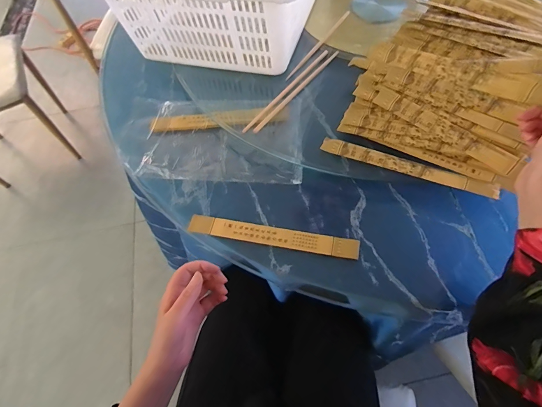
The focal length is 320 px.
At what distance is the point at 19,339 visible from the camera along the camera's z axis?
3.734 ft

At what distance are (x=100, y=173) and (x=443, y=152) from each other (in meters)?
1.45

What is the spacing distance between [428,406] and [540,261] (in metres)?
0.81

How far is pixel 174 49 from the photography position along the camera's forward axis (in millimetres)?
616

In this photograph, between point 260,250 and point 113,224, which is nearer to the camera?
point 260,250

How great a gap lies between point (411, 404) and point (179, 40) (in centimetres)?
83.9

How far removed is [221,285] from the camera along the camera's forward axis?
0.44m

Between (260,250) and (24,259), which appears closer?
(260,250)

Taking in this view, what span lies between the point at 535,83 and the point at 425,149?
0.483ft

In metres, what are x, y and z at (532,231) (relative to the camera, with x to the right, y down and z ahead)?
(0.266, 0.029, 0.322)

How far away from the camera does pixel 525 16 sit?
522mm

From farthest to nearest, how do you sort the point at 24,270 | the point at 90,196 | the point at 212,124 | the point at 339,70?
the point at 90,196 → the point at 24,270 → the point at 339,70 → the point at 212,124

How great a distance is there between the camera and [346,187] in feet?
1.69

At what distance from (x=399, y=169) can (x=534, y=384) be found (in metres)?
0.29

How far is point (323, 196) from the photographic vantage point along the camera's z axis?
51.1 centimetres

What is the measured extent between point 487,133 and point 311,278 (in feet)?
1.02

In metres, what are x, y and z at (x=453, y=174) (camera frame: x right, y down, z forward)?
(0.263, -0.042, 0.457)

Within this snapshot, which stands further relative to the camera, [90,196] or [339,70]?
[90,196]

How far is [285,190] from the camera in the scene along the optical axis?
521mm

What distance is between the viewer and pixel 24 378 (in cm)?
109.1

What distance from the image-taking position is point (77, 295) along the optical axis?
1.21 meters

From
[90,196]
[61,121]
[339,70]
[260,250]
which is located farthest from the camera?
[61,121]

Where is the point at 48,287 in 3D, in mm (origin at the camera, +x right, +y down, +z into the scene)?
(-855, 322, 1228)
